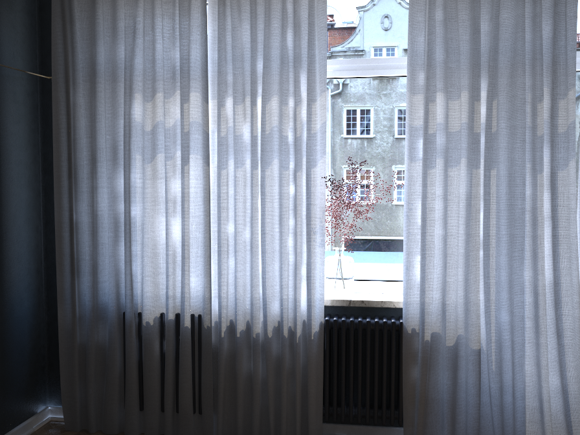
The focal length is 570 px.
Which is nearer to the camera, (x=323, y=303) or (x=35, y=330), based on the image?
(x=323, y=303)

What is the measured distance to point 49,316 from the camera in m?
3.63

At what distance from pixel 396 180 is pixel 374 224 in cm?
30

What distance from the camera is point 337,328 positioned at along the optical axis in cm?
323

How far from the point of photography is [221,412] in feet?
10.7

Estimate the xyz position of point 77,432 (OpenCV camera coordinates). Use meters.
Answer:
(-1.29, 1.30, 3.44)

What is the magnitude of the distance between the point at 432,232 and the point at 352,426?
49.4 inches

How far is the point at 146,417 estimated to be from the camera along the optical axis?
3368 millimetres

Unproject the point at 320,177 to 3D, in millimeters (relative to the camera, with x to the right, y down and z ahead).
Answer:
(166, -219, 3177)

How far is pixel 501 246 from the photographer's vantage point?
3.05 m

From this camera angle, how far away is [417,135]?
10.1ft

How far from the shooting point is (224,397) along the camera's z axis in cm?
330

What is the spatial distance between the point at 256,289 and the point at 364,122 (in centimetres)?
122

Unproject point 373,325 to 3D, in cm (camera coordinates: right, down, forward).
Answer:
(47, 61, 323)

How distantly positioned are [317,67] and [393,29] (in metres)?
0.66

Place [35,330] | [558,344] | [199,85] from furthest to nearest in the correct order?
[35,330] > [199,85] > [558,344]

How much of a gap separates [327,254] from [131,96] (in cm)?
150

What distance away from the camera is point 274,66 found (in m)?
3.20

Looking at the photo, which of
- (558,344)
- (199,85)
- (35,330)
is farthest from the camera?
(35,330)

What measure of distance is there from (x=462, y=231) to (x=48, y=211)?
250 centimetres

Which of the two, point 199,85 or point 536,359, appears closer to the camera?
point 536,359

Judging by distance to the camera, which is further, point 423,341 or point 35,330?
point 35,330

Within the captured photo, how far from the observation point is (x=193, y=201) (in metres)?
3.32
